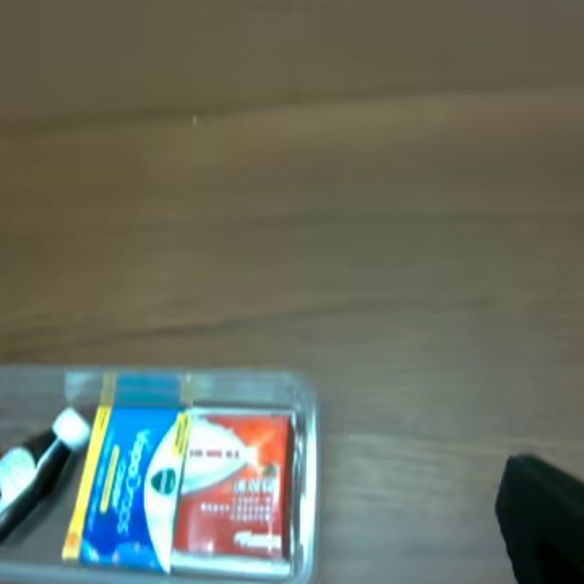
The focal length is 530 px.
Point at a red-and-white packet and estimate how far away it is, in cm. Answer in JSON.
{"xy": [236, 492], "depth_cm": 33.5}
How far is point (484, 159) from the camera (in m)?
0.512
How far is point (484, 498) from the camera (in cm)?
37.2
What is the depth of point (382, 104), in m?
0.574
